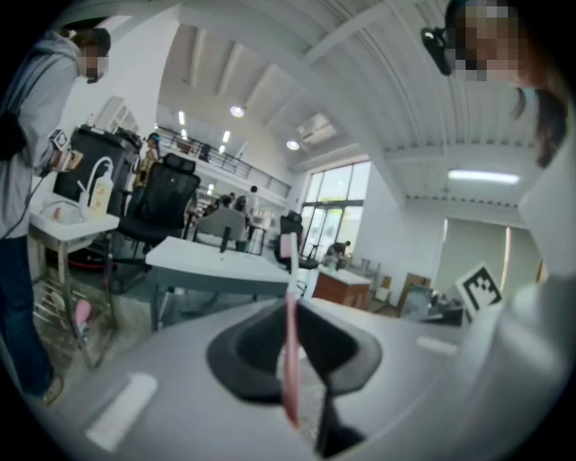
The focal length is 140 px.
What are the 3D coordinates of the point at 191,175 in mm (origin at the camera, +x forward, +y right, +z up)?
(1201, -979, 565)

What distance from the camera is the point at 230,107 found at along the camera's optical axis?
454.0cm

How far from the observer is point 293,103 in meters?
4.106

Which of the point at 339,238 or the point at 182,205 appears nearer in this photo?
the point at 182,205

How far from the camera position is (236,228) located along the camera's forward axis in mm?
1248

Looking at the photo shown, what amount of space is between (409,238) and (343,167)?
4020 millimetres

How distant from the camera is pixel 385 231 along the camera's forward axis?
134.10 inches

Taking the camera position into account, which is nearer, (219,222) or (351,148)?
(219,222)

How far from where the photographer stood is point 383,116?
133.8 centimetres

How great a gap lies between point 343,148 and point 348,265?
4.325 meters

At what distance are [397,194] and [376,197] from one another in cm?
122.4

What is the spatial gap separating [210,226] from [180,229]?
285 millimetres

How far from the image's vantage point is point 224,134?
5.096 m

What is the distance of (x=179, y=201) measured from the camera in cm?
111.5

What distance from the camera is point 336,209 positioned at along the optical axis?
526.4 centimetres

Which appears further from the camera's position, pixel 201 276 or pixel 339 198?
pixel 339 198

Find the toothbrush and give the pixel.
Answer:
(291, 345)

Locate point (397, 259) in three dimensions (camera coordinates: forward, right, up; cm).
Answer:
(299.0, 283.6, -75.9)
